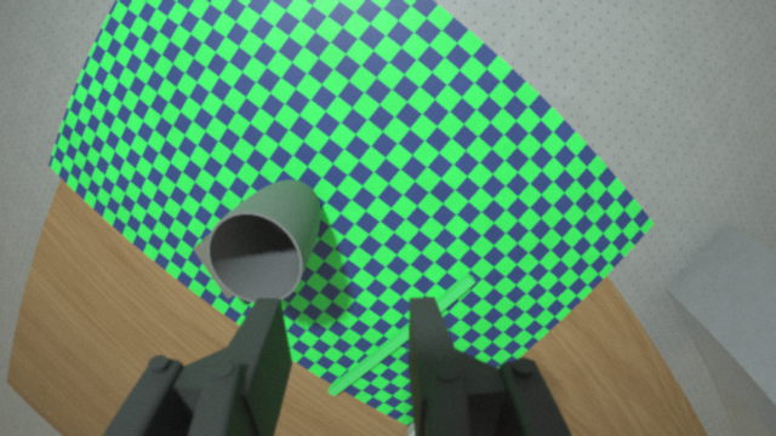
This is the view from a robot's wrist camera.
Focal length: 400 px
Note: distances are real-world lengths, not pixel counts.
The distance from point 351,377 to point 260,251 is 8 inches.
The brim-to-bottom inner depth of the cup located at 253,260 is 4 inches.
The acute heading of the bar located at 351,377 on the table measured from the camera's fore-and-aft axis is 39 degrees.
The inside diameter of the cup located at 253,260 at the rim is 3 inches.
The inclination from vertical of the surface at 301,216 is 2 degrees.
